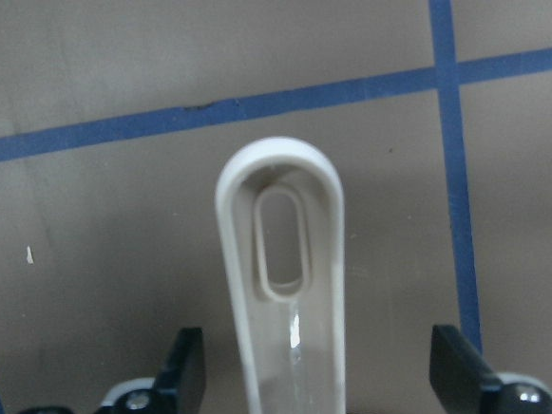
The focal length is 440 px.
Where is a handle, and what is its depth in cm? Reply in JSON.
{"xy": [279, 182], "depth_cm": 19.7}
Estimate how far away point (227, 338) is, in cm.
21.5
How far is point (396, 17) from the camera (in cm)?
19.2
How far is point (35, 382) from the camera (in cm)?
21.4
